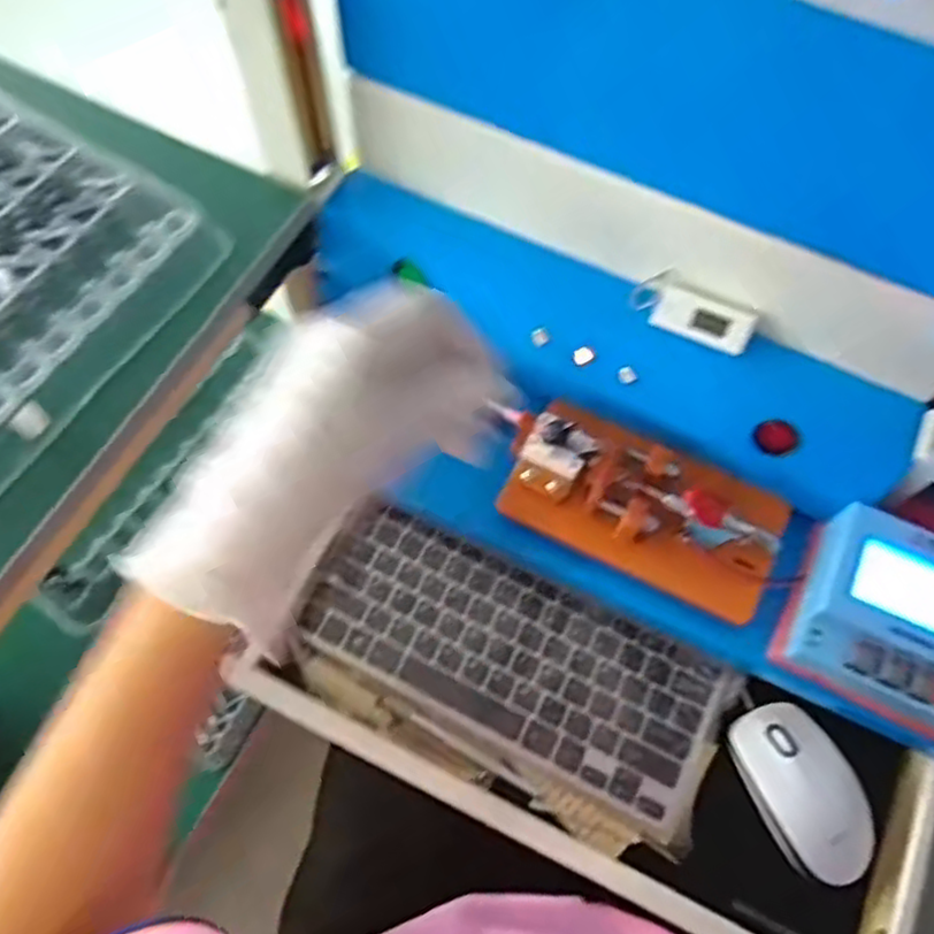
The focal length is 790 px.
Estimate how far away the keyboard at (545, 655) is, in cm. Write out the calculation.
Edges: (319, 565), (702, 758)
Real span ≈ 29.1 cm
Span in pixels = √((702 - 319)² + (758 - 565)²) = 429 px
Distance from the camera = focal length · real span / span in pixels = 790 · 29.1 / 429 = 53.6 cm
